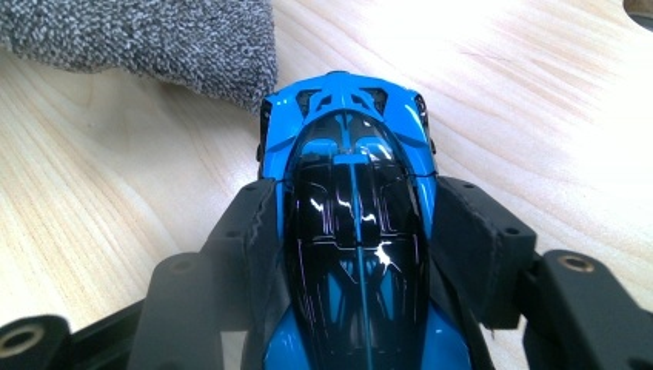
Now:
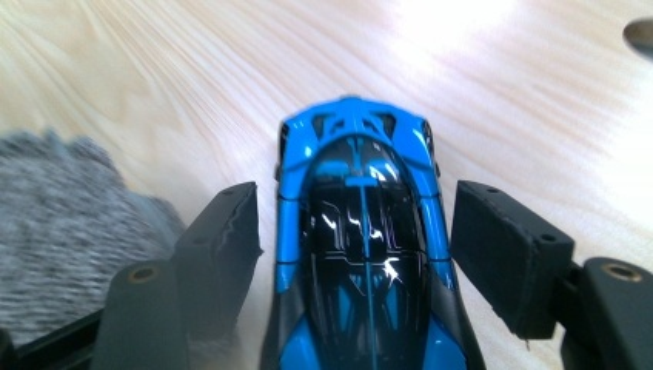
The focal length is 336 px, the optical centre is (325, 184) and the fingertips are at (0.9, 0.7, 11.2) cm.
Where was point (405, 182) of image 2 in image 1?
[399, 160]
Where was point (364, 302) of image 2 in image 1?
[356, 291]
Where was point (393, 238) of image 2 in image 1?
[387, 220]
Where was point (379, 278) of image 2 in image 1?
[372, 264]
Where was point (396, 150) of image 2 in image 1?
[388, 126]
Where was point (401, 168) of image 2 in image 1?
[393, 145]
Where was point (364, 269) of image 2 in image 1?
[355, 254]
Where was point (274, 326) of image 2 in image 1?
[259, 319]
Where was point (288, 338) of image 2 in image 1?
[273, 332]
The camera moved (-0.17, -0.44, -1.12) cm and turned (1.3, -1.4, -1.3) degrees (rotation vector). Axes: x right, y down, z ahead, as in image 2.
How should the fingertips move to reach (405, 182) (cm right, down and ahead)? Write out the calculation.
Match in image 1: (399, 160)
Lens distortion: small
With the camera's turn undone = (399, 160) rotated by (-1.3, 1.4, 1.3) degrees = (408, 169)
Parallax in y = 169 - 182 = -13 px
Pixels from centre = 169 - 184 = -15 px
Depth = (focal length * move down - pixels from centre * move ahead) / parallax = (336 * (-0.44) - (-15) * (-1.12)) / (-13) = (-147.84 - 16.8) / (-13) = -164.64 / (-13) = 12.7 cm
Right of the camera = (x - centre x) * depth / focal length = (405 - 325) * 12.7 / 336 = 3.0 cm
Down from the camera = (y - centre y) * depth / focal length = (182 - 184) * 12.7 / 336 = -0.1 cm
Offset = (right, down, depth) - fingertips = (3.0, -0.1, 12.7) - (0.9, 0.7, 11.2) = (2.1, -0.8, 1.5) cm
Would closing now pinch that exact spot? no
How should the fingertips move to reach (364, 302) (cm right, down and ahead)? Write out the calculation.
Match in image 1: (356, 291)
Lens distortion: small
With the camera's turn undone = (356, 291) rotated by (-1.3, 1.4, 1.3) degrees = (362, 301)
Parallax in x = 362 - 364 = -2 px, too small to triangulate
Depth by eye: about 10.1 cm
Right of the camera = (x - centre x) * depth / focal length = (364 - 325) * 10.1 / 336 = 1.2 cm
Down from the camera = (y - centre y) * depth / focal length = (302 - 184) * 10.1 / 336 = 3.5 cm
Offset = (right, down, depth) - fingertips = (1.2, 3.5, 10.1) - (0.9, 0.7, 11.2) = (0.3, 2.8, -1.1) cm
Would closing now pinch that exact spot? no
